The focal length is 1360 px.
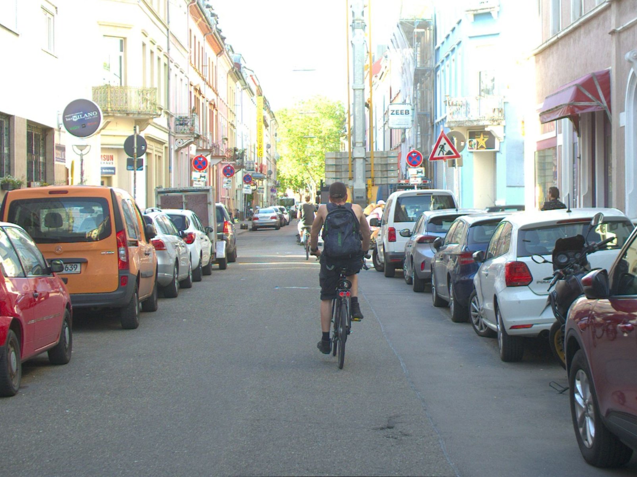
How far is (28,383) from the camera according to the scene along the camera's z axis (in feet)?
37.1

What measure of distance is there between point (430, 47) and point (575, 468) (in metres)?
53.2

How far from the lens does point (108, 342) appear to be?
15.8m

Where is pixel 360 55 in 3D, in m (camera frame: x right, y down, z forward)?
(1.80, -7.78, 58.20)

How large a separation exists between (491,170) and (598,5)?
882 inches

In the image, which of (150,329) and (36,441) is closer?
(36,441)

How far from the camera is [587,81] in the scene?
28.7 meters

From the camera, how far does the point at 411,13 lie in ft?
198

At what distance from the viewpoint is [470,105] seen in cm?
4951

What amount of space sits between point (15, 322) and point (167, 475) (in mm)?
3533

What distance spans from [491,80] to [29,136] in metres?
24.4

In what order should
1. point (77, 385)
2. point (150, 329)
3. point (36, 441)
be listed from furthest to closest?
point (150, 329) > point (77, 385) > point (36, 441)

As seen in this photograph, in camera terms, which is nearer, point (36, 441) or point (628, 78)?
point (36, 441)

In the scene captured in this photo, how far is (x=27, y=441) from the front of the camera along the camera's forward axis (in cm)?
910

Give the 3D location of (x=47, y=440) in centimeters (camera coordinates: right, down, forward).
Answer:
(-182, 135, 920)

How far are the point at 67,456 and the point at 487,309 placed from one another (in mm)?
8444

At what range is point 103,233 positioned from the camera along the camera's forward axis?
16.6 m

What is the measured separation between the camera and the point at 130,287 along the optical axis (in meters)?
16.5

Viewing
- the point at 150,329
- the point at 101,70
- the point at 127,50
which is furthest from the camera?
the point at 127,50

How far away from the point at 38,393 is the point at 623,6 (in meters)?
16.8

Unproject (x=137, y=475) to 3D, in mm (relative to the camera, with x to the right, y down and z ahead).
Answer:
(-1053, 1376, 7980)

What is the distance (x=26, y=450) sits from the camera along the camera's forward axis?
345 inches

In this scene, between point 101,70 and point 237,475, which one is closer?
point 237,475
